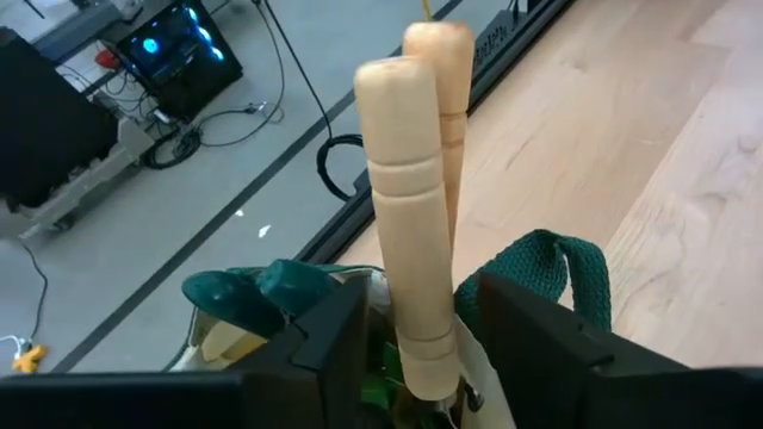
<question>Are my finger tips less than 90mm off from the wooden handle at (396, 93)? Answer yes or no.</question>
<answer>yes</answer>
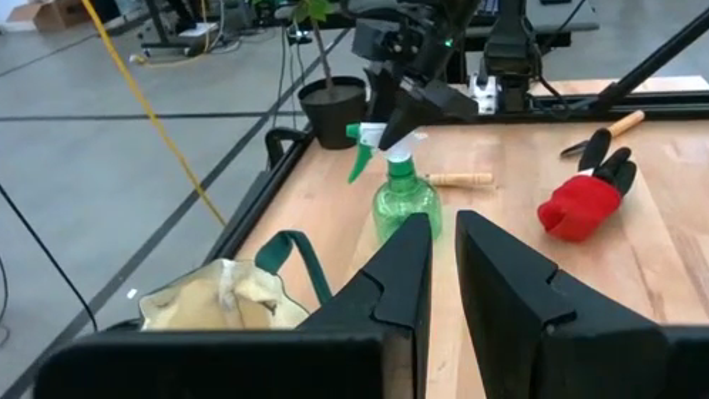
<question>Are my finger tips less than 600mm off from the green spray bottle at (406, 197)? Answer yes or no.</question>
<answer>yes</answer>
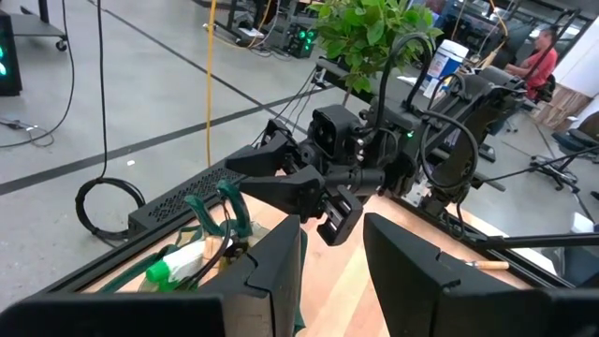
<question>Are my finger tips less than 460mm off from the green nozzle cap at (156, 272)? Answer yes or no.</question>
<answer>yes</answer>
